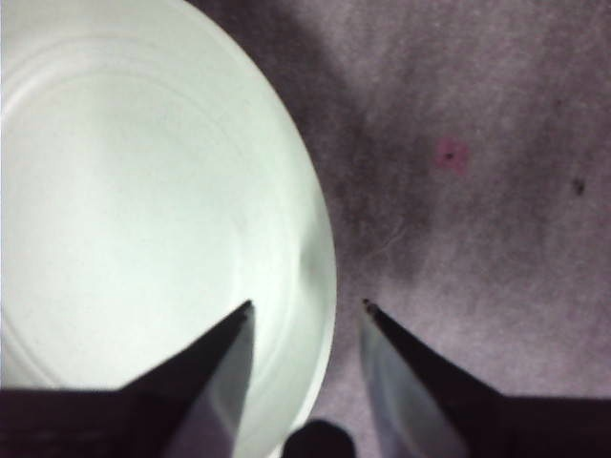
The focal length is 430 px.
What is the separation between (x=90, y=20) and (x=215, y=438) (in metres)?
0.159

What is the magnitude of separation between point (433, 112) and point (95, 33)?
0.431 feet

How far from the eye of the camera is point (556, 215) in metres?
0.134

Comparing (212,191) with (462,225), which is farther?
(212,191)

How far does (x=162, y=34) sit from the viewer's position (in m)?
0.159

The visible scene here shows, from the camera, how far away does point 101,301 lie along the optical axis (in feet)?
0.638

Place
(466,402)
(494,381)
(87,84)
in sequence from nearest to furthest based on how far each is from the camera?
(466,402) < (494,381) < (87,84)

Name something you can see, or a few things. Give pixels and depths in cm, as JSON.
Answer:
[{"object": "green plate", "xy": [143, 211], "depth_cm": 17.9}, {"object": "grey table", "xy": [476, 143], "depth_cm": 13.7}]

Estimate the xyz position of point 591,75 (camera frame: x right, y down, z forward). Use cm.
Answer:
(8.0, -4.4, 12.4)

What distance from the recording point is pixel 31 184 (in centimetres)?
19.5

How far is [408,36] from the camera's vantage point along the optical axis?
0.450 ft

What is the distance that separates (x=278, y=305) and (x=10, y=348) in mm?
154

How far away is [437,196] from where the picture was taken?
0.143 metres

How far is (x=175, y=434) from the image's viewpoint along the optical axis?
0.227 feet

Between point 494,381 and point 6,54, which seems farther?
point 6,54

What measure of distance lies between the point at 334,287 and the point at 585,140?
8.6 centimetres

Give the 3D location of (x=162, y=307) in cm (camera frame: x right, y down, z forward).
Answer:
(-6.4, 3.4, 18.5)

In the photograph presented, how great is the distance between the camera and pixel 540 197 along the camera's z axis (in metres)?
0.134
